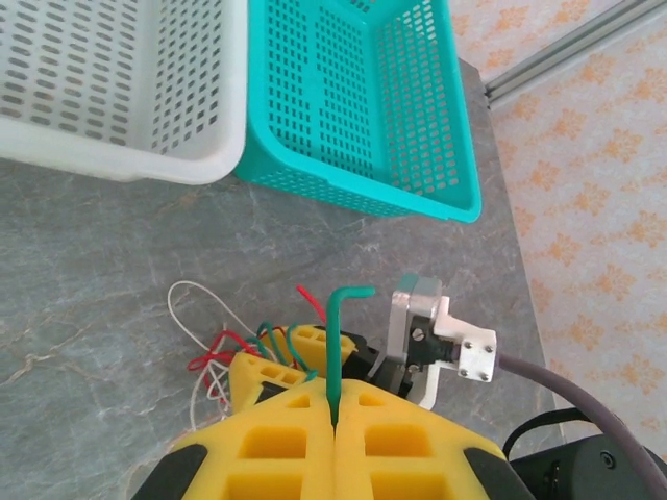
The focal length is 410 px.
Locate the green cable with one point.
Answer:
(336, 345)

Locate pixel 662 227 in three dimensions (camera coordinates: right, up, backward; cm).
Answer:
(49.7, 3.5, -60.4)

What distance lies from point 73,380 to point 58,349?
2.1 cm

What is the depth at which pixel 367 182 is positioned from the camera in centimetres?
31.1

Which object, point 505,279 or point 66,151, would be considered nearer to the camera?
point 66,151

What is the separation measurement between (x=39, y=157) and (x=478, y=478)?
206 millimetres

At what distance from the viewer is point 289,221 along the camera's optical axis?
1.278 ft

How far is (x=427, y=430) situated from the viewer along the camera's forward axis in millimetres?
69

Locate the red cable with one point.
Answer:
(213, 348)

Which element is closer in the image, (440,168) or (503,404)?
(440,168)

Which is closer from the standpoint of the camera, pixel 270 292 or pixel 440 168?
pixel 270 292

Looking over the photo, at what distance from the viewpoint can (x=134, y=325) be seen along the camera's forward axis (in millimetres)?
283

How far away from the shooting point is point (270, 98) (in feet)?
1.34

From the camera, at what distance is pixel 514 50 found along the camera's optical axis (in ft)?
2.38

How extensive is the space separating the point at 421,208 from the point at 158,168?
8.54 inches

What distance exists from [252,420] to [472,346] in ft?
0.47

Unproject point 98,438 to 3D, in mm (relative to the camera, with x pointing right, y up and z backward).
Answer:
(-143, -117, -253)

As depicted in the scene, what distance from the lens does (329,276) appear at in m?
0.41

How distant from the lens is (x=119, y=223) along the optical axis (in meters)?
0.29
